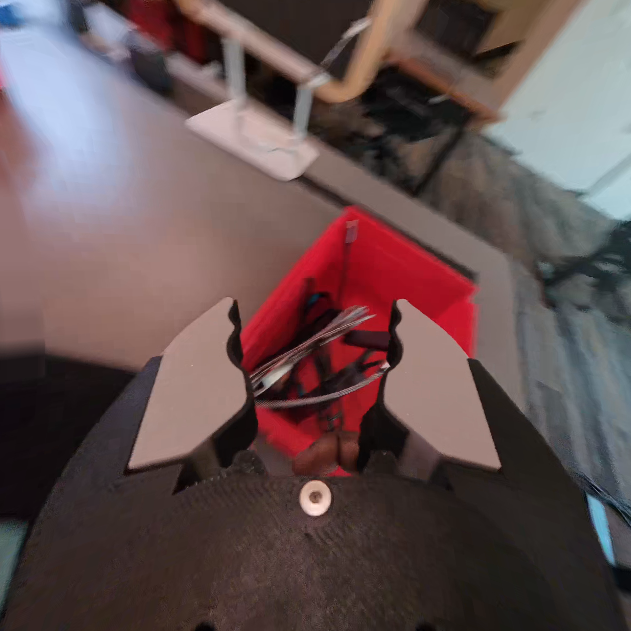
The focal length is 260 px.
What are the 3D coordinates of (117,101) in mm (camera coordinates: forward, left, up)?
(468, 350, 378)

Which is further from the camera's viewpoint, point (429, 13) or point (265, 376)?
point (429, 13)

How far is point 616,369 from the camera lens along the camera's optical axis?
1.860 metres

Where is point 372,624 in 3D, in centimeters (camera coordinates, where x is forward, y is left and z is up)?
(3.7, -0.8, -4.3)

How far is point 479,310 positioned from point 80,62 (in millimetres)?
879

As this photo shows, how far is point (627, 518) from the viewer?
126.1 cm

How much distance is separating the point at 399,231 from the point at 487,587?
587mm

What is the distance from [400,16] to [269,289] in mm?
3563

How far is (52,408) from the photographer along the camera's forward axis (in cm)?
22.1

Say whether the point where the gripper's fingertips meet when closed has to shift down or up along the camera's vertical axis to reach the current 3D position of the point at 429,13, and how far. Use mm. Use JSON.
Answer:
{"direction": "up", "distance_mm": 1886}

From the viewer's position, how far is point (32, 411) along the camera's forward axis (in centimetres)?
21.6

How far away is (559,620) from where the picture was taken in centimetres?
3.8

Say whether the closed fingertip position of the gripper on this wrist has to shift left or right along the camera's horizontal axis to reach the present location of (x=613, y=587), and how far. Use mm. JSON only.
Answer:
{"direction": "right", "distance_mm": 49}

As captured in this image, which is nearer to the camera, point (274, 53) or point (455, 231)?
point (274, 53)

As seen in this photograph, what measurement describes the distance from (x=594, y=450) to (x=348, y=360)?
1897 mm

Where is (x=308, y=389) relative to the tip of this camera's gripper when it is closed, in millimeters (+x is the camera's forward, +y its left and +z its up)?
(167, 8, -95)

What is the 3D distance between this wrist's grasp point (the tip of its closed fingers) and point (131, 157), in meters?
0.460

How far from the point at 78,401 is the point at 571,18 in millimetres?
4984

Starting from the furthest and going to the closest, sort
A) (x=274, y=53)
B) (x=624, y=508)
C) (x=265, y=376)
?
(x=624, y=508)
(x=274, y=53)
(x=265, y=376)

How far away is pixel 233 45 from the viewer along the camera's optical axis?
1.502 feet

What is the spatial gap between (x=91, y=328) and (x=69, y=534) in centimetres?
29.8

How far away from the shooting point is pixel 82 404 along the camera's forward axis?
0.229 m

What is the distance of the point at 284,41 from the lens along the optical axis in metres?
0.397

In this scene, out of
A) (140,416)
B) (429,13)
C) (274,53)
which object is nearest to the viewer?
(140,416)

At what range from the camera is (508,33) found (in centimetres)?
389.9

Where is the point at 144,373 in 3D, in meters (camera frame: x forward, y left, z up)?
(0.082, 0.053, -0.018)

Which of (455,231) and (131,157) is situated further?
(455,231)
